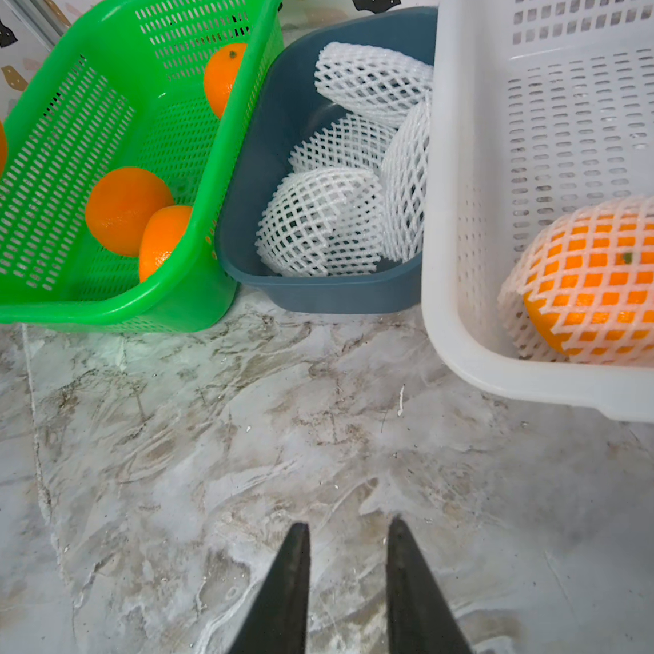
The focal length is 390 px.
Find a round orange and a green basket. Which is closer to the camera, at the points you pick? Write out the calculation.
Round orange: pixel (167, 226), depth ≈ 27.6 cm
Green basket: pixel (110, 109), depth ≈ 44.2 cm
Compare the depths: 27.6 < 44.2
Closer to the camera: round orange
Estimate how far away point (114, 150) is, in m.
0.441
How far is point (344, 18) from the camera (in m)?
0.484
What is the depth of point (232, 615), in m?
0.229
